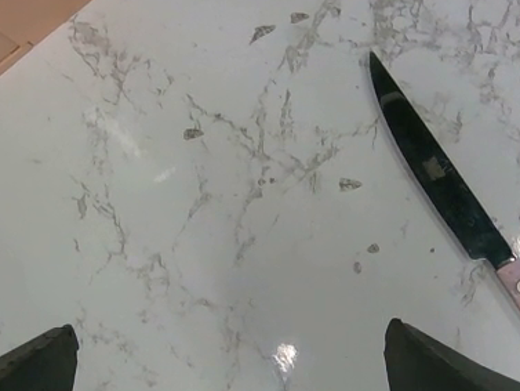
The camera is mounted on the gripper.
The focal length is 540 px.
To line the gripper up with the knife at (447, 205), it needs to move 102 millimetres right.
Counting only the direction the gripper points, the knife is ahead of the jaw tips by 103 millimetres.
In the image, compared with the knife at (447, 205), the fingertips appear lower.
